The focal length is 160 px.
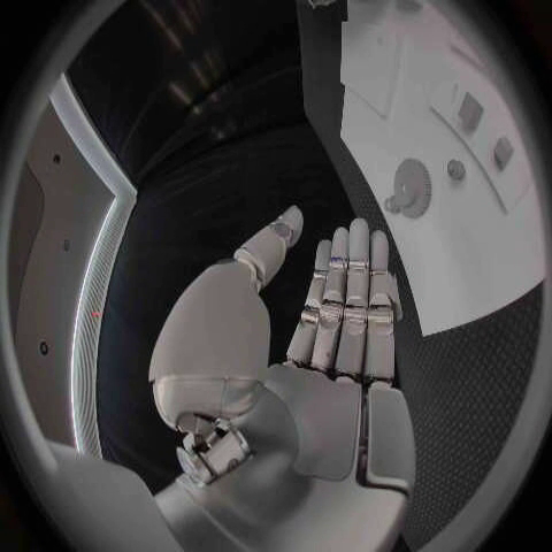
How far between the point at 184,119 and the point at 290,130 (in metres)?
0.866

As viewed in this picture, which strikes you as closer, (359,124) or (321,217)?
(359,124)

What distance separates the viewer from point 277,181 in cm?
88.3

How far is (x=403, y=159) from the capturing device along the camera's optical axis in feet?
0.472

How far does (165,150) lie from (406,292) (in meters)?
1.755

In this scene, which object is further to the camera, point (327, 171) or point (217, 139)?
point (217, 139)

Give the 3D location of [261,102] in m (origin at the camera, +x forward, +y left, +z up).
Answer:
(0.940, 0.134, 1.095)

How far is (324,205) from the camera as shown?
31.27 inches

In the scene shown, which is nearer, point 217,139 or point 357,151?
point 357,151

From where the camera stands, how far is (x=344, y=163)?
32.8cm

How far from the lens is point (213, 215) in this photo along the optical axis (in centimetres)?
88.1

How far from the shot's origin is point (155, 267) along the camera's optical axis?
852mm

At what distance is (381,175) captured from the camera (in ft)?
0.662

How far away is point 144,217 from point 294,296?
1.398m

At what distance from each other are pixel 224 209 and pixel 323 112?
0.699 meters

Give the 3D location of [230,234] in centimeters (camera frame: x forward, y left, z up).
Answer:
(82.0, 26.3, 18.6)

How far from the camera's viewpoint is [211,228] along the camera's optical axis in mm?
855
